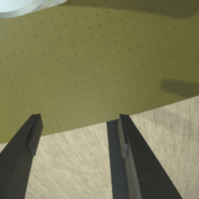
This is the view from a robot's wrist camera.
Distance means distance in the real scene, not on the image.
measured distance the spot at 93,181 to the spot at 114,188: 1.05 m.
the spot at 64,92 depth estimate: 0.25 m.
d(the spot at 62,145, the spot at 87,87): 1.02 m.
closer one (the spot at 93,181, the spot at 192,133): The spot at 192,133.
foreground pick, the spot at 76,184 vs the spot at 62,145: The spot at 62,145.
